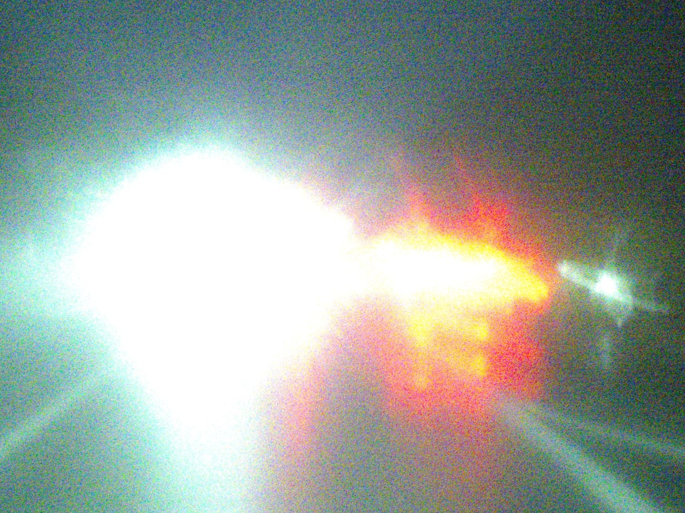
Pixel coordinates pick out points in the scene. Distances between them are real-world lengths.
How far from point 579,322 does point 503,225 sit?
320 cm

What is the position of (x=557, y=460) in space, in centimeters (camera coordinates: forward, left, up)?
(1070, -140, -132)

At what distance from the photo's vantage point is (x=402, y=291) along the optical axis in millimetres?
34990

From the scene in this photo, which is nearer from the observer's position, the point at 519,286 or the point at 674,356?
the point at 674,356

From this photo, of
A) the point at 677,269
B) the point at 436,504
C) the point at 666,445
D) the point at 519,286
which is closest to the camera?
the point at 436,504

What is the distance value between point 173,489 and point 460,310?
26.5m

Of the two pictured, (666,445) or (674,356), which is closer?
(666,445)

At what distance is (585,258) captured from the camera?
32.9 m

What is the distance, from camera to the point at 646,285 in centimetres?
3270

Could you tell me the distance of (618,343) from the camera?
32.7 meters

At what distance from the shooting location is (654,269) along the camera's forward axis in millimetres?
32712

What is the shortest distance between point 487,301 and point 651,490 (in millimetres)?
25915

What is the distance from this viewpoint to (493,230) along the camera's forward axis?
1377 inches

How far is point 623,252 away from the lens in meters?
32.8

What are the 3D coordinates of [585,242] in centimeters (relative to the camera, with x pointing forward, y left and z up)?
(3281, -487, 28)

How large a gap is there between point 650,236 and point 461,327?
472 centimetres

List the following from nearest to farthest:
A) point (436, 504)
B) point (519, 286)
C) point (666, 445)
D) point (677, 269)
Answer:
point (436, 504) < point (666, 445) < point (677, 269) < point (519, 286)

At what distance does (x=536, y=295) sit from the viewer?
1371 inches

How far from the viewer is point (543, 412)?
44.0ft

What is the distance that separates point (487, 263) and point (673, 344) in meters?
4.51

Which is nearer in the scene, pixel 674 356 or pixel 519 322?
pixel 674 356

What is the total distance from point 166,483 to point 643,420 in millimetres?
4851

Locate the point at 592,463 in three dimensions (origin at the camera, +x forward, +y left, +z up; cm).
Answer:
(1052, -160, -132)
